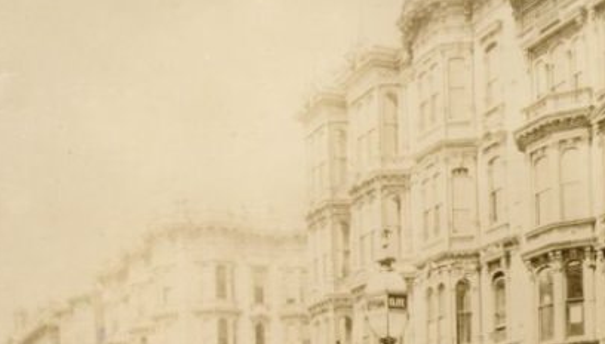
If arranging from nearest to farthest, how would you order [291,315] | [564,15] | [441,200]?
1. [564,15]
2. [441,200]
3. [291,315]

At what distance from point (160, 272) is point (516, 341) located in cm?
827

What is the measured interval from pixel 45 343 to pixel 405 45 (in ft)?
49.2

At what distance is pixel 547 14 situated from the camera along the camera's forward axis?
20992 millimetres

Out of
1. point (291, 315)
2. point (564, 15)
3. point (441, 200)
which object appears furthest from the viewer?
point (291, 315)

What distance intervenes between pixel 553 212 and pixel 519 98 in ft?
8.58

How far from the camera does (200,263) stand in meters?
21.5

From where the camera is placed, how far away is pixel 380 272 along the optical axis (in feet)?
31.1

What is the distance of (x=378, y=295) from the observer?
943 centimetres

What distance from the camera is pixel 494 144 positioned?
901 inches

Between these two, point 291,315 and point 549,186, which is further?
point 291,315

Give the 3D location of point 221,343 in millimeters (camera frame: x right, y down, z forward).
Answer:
(-1823, 3861, 24422)

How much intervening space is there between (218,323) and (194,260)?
2.95 m

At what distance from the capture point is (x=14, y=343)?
11.4m

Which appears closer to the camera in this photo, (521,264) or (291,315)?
(521,264)

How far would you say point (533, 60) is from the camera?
70.6 ft

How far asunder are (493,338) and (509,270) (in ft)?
5.96

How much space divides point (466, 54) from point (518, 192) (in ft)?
11.8

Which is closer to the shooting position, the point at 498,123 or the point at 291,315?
the point at 498,123

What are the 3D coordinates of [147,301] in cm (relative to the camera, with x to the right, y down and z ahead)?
(-300, 251, 2101)

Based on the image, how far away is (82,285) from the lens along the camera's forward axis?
44.3 ft

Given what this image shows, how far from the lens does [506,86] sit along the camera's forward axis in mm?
23034

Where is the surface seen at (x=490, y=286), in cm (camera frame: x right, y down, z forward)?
(405, 248, 2343)
